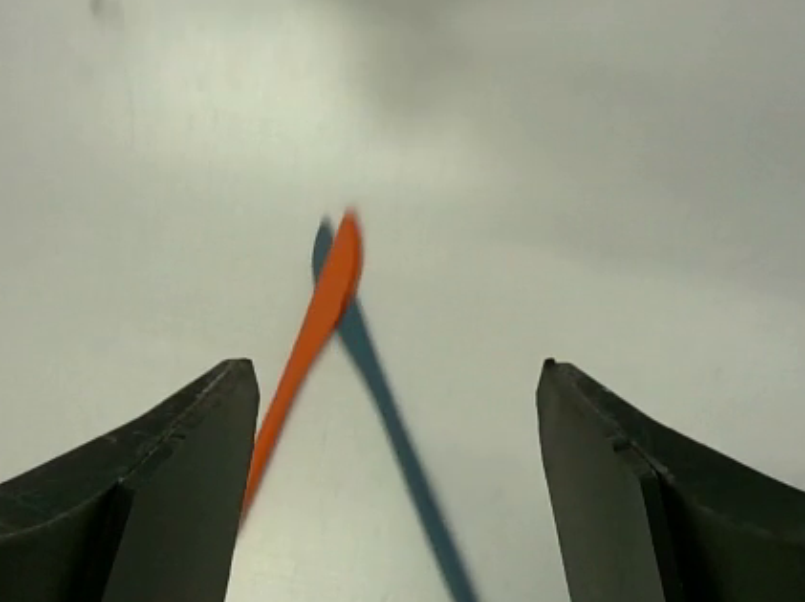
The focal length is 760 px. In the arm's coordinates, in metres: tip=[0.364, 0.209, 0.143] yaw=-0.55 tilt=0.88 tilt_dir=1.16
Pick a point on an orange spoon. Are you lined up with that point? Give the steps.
Orange spoon: pixel (343, 270)
Going straight down, the gripper lands at: (459, 332)
Error right in the image ≈ -0.044 m
Error up in the image ≈ 0.024 m
Image right, in the arm's axes = (cos(yaw), sin(yaw)) = (cos(-0.55), sin(-0.55)) = (0.853, -0.523)
Image up, in the arm's axes = (-sin(yaw), cos(yaw)) = (0.523, 0.853)
Move = error right · image right + error up · image up = -0.044 · (0.853, -0.523) + 0.024 · (0.523, 0.853) = (-0.025, 0.043) m
Target = tip + move = (0.364, 0.209) + (-0.025, 0.043) = (0.339, 0.252) m
Length of the move = √((-0.025)² + 0.043²) = 0.050 m
Lined up (within 0.02 m)? 0.050 ≥ 0.02, so no
